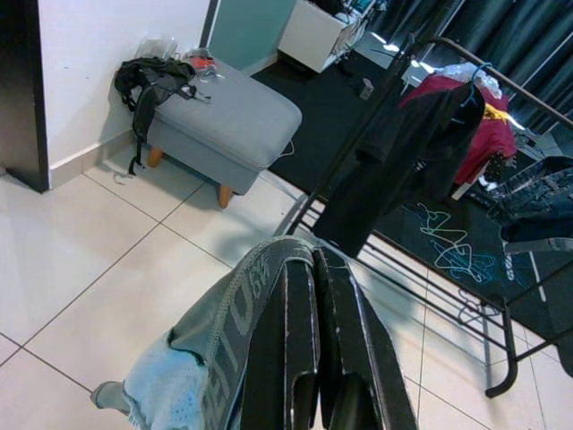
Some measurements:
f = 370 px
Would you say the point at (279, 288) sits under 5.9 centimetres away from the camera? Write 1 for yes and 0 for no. 0
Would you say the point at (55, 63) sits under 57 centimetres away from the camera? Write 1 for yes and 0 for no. 0
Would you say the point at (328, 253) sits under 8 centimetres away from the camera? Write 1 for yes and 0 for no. 0
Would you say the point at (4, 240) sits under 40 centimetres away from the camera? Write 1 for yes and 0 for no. 0
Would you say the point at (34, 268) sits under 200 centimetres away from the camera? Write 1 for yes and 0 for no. 1
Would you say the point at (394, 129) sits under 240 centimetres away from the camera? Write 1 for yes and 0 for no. 1
